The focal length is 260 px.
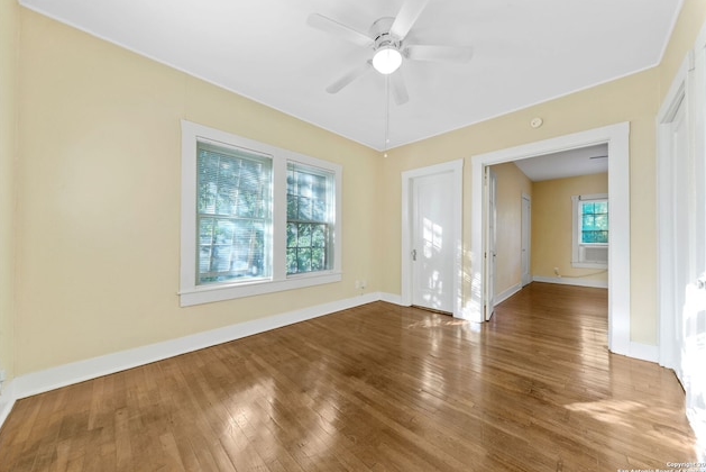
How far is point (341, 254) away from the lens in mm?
4112

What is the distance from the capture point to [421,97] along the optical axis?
117 inches

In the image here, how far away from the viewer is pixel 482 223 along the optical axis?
11.4 ft

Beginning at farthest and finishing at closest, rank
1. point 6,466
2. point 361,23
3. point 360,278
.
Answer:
1. point 360,278
2. point 361,23
3. point 6,466

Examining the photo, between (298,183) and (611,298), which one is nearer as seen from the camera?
(611,298)

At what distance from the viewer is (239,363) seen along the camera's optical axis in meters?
2.37

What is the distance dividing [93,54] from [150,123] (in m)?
0.59

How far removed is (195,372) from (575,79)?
180 inches

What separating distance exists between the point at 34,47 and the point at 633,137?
5152 mm

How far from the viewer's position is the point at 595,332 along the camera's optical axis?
310 cm

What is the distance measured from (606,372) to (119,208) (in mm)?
4397

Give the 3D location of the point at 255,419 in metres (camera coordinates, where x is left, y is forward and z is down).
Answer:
(0.62, 1.63, 1.16)

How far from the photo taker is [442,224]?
13.2 ft

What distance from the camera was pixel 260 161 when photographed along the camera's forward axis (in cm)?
321

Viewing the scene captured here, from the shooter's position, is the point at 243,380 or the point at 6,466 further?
the point at 243,380

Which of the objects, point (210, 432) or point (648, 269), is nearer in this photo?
point (210, 432)

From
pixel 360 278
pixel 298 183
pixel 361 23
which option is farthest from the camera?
pixel 360 278

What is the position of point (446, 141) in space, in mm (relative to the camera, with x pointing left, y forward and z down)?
(-1419, 3892, -1445)

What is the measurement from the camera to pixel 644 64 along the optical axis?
7.83 ft

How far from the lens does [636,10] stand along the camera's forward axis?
184cm

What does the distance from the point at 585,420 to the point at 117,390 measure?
3242mm

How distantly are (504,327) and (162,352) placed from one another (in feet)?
12.6

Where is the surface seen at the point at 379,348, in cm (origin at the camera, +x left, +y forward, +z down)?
(-28, 268, 117)
